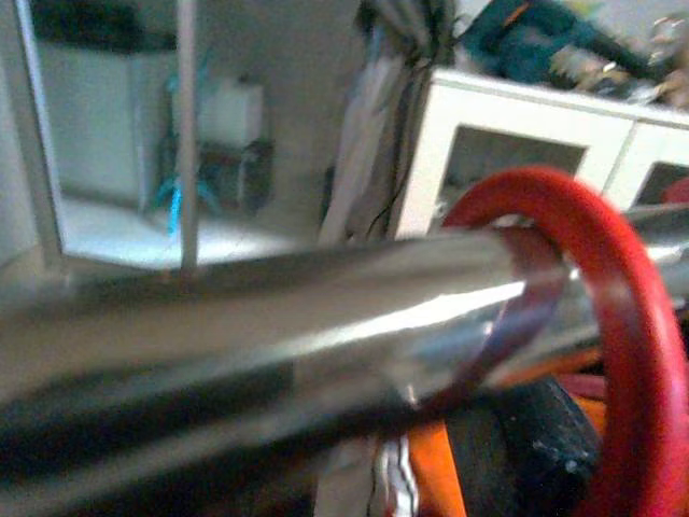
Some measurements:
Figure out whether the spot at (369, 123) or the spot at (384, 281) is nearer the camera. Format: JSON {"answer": "spot at (384, 281)"}
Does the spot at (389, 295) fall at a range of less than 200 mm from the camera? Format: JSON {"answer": true}
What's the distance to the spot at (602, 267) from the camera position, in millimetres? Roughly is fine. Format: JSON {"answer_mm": 87}
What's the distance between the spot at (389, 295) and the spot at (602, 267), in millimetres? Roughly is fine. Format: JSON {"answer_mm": 45}
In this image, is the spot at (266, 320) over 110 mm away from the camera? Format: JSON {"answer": false}
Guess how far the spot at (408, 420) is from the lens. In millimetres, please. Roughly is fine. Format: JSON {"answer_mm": 81}
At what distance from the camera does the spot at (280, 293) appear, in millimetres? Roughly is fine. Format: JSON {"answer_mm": 75}
